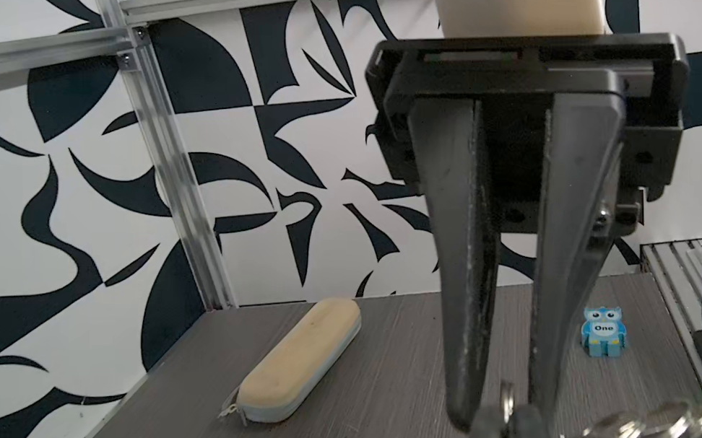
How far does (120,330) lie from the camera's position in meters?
0.816

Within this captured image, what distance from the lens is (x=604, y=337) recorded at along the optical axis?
536 mm

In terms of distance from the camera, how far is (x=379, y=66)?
0.156m

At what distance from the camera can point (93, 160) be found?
78.6 cm

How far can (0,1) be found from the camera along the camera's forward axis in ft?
2.232

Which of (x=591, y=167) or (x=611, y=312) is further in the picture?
(x=611, y=312)

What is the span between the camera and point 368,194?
2.674ft

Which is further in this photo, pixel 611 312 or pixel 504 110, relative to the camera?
pixel 611 312

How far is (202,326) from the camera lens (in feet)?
2.902

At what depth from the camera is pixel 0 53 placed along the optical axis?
657 mm

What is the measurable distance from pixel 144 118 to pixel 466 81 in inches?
31.43

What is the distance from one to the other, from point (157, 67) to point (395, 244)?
440 mm

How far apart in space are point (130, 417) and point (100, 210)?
25.7cm

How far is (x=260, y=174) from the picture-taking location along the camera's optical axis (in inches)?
33.98

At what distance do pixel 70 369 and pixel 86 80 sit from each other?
348 mm

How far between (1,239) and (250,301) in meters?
0.373

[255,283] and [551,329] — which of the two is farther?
[255,283]

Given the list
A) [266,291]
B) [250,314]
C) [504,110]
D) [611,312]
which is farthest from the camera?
[266,291]

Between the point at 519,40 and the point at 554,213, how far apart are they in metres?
0.057

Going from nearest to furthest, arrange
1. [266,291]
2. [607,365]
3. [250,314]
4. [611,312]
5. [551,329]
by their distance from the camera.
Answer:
[551,329], [607,365], [611,312], [250,314], [266,291]

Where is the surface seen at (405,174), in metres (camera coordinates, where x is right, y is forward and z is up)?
(0.020, 0.176, 0.015)

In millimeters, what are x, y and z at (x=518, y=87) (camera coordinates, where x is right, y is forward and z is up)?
(47, 127, 35)

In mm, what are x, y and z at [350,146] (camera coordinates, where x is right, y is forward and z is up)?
(6, 791, 109)
